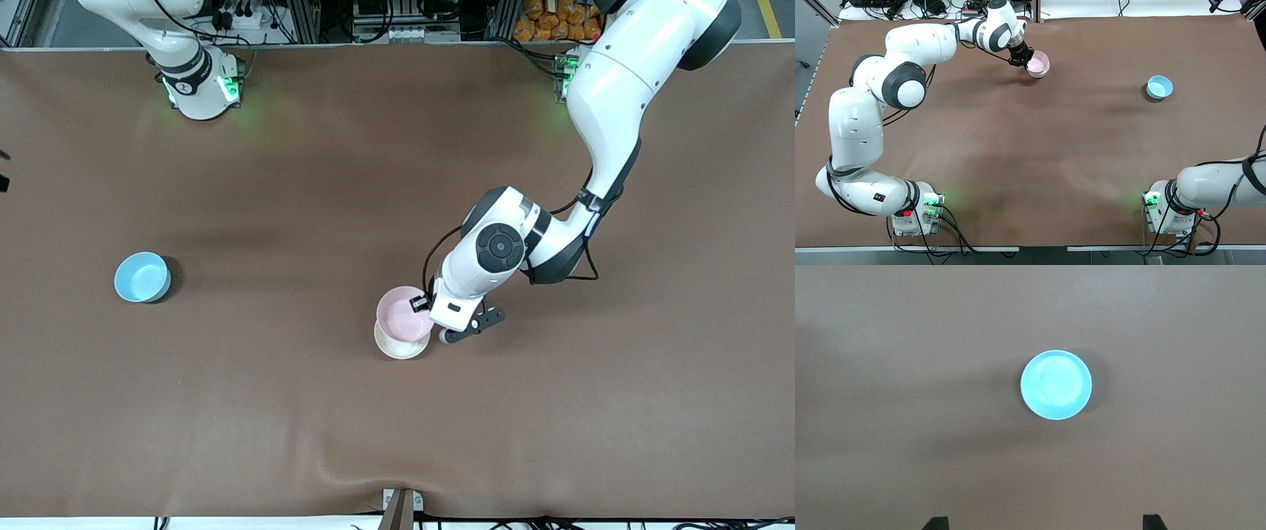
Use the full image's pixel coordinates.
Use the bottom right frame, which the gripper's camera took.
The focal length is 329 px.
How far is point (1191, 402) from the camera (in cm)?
60.1
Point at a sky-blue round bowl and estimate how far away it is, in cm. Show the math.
Location: (1057, 384)
Edge pixels: (1031, 360), (1081, 410)
Span in pixels = √((1081 − 1031)² + (410 − 360)²) = 71 px
Actual span ≈ 12.2 cm
Depth = focal length × actual span ÷ span in pixels = 329 × 12.2 ÷ 71 = 56.5 cm
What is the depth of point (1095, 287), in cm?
55.0
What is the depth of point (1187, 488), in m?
0.65
